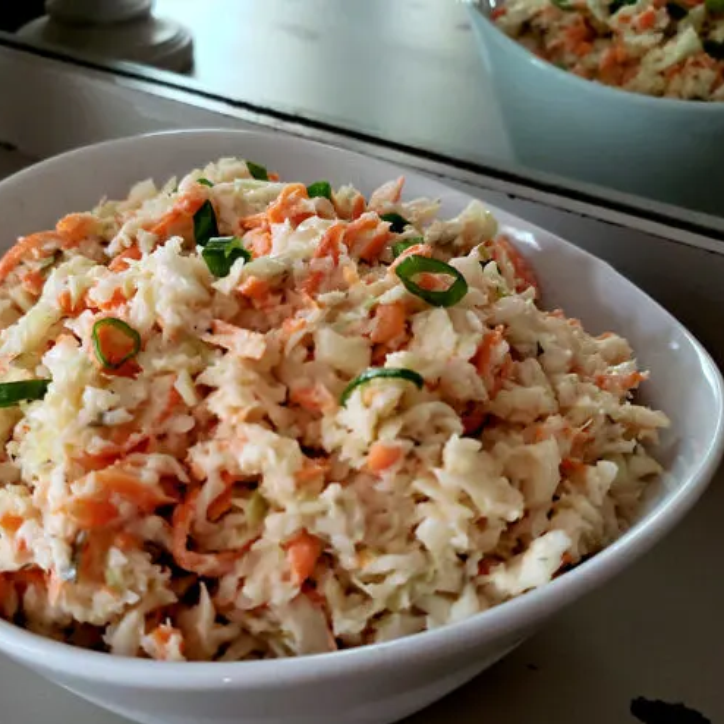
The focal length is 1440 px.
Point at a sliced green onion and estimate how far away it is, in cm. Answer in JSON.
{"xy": [381, 374], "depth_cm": 36.8}
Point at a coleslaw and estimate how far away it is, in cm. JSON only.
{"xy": [268, 422], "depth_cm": 37.5}
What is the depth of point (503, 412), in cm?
38.8
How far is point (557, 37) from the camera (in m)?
0.535
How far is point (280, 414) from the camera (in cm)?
37.6
